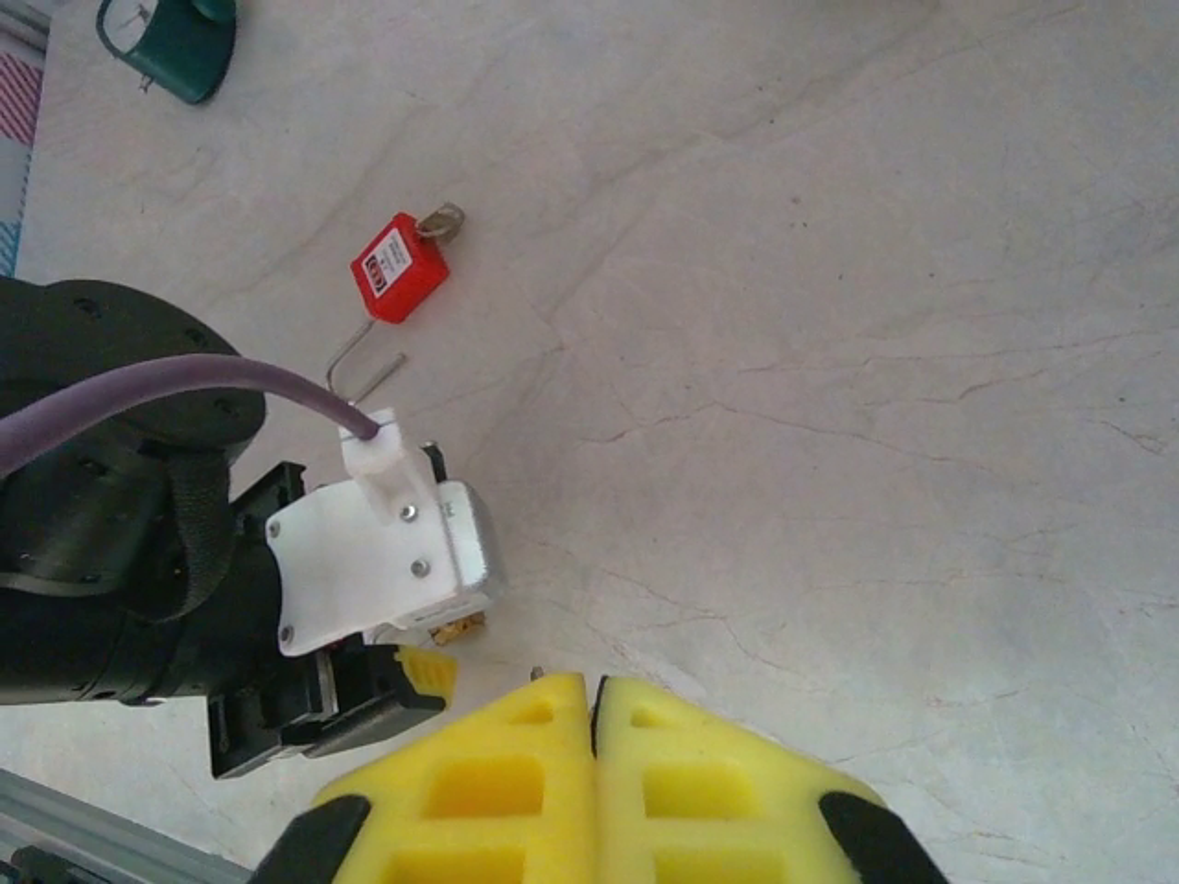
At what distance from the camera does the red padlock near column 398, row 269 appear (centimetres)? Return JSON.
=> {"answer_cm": 37.7}
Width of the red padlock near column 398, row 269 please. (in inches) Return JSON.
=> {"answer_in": 2.1}
